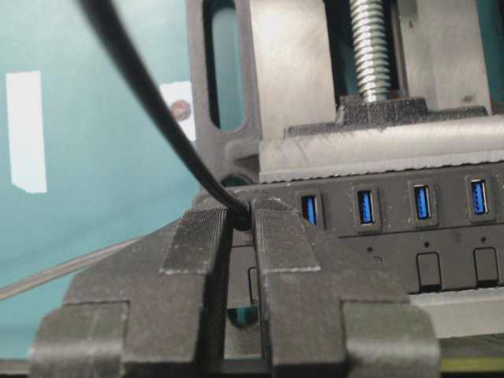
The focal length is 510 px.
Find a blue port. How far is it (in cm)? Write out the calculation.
Location: (365, 196)
Edge pixels: (364, 192), (367, 223)
Span in the image = sqrt((367 - 364)^2 + (223 - 192)^2) = 31 px
Real span ≈ 1.1 cm
Distance from the camera = focal length * real span / span in the image = 510 * 1.1 / 31 = 18.1 cm
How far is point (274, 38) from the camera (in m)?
0.200
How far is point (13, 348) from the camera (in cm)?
23.9
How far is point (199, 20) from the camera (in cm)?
22.6
